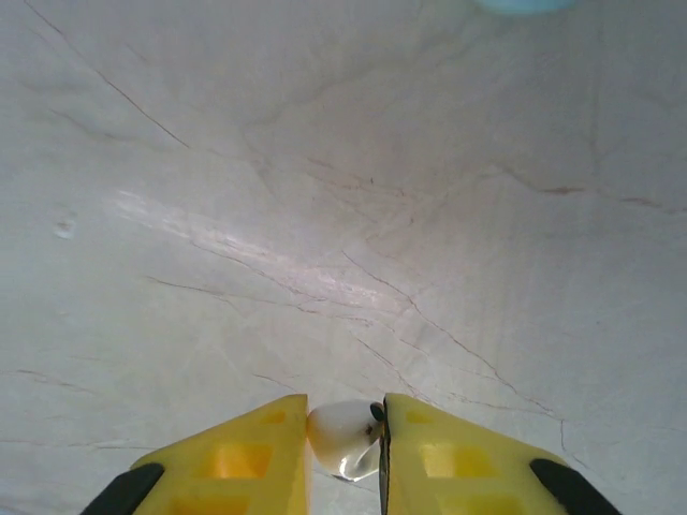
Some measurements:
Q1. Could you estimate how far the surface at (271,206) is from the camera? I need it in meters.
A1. 0.133 m

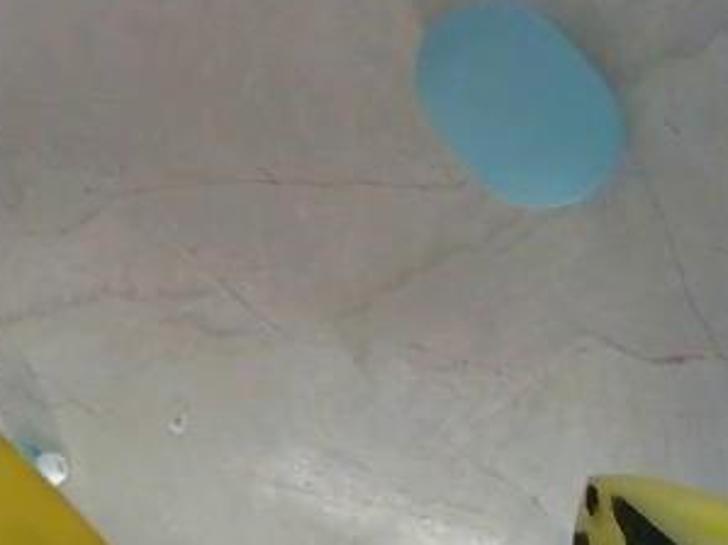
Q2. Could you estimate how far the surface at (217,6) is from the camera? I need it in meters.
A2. 0.310 m

